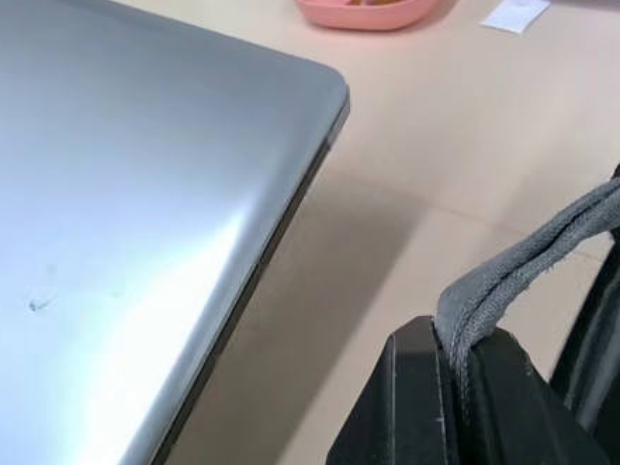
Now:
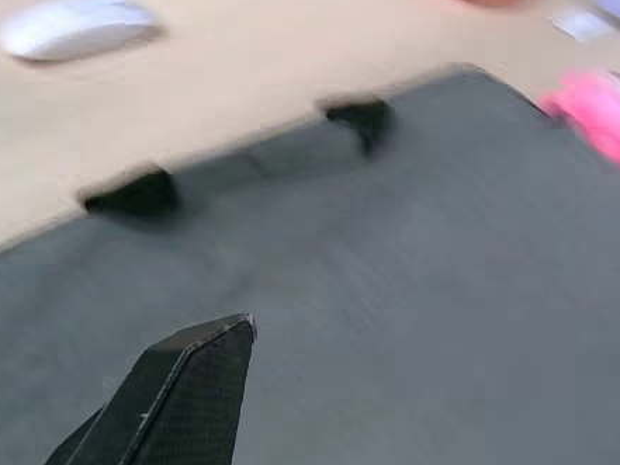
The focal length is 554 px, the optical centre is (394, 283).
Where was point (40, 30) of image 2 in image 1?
out of view
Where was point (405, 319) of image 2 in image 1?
out of view
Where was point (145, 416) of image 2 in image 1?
on the gripper
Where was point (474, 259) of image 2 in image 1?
hidden
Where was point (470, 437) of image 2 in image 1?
out of view
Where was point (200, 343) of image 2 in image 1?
on the gripper
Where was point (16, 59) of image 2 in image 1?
out of view
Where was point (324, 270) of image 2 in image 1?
out of view
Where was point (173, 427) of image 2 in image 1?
on the gripper
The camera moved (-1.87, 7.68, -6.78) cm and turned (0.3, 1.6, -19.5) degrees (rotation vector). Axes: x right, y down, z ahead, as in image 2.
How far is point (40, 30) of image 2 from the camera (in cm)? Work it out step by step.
In image 1: out of view, so can't triangulate
Depth by eye ~ 38.2 cm
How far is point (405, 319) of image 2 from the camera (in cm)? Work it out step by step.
In image 1: out of view, so can't triangulate
Depth by eye ~ 25.4 cm
